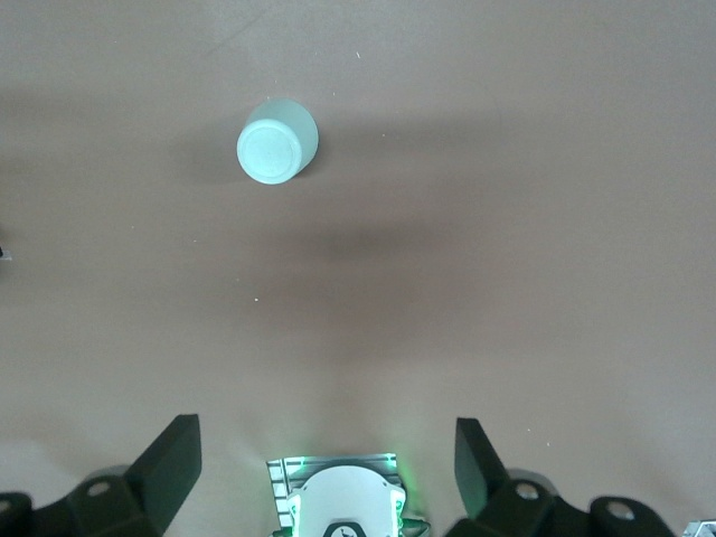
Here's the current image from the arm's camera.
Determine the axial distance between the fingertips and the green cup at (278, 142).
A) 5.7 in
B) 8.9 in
B)
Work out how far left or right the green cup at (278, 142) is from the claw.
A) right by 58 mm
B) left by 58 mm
B)
